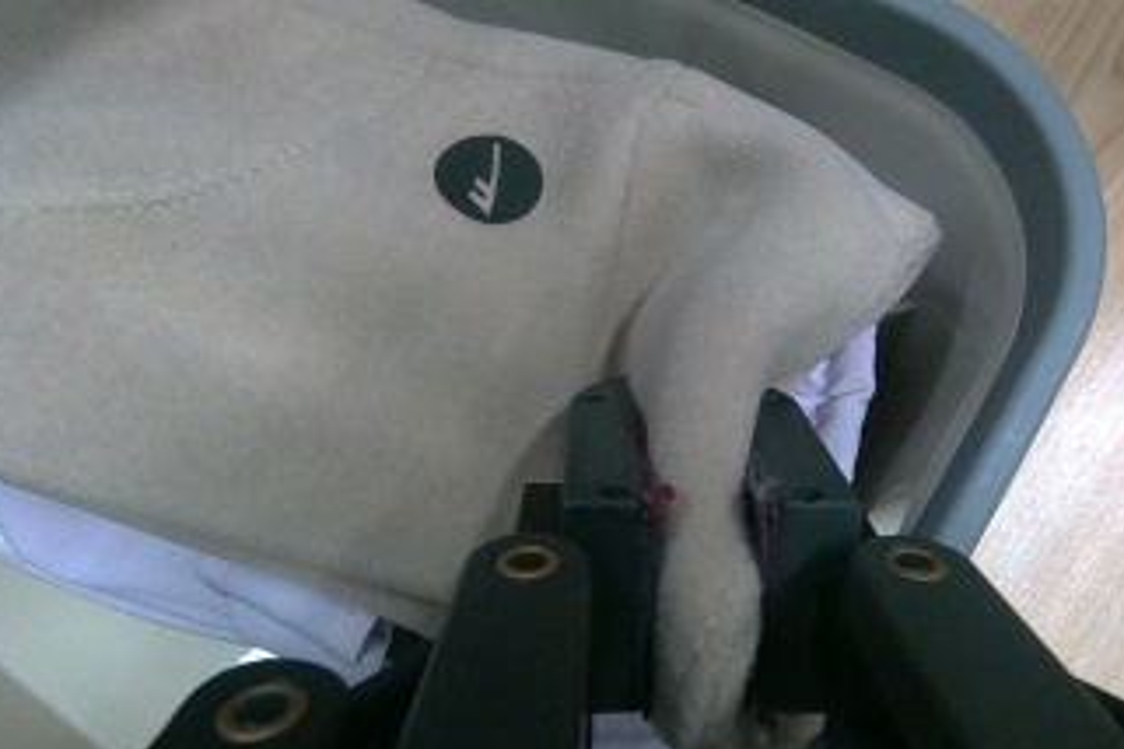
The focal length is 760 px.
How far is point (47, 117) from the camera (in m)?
0.14
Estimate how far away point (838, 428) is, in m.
0.10
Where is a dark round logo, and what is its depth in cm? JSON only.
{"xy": [488, 176], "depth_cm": 13.2}
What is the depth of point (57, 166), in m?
0.14
